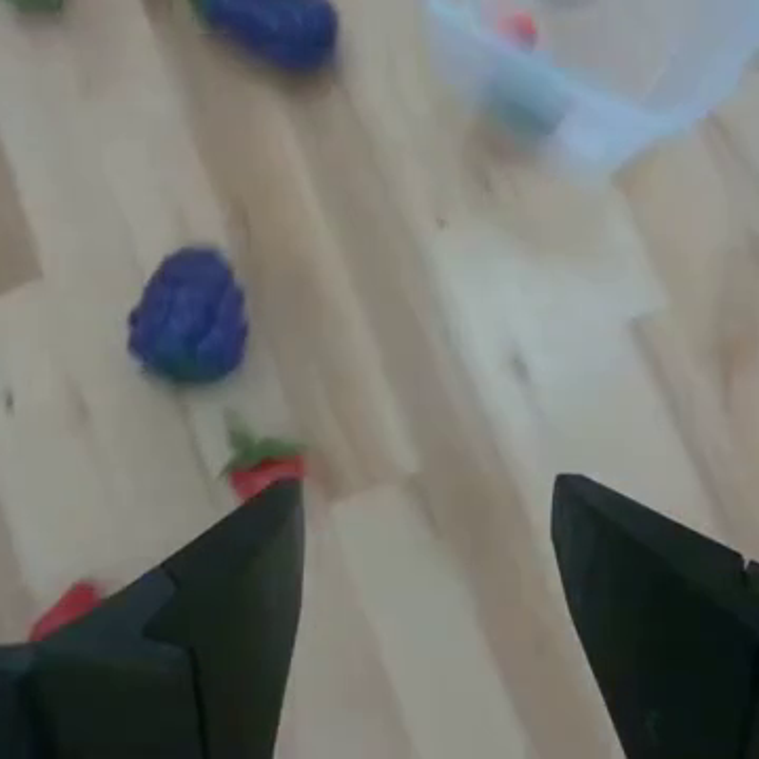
remaining gripper advance to the strawberry at (266, 462) (mm): 157
TCP lateral offset to the strawberry at (266, 462) (mm; use signs: + is right): -52
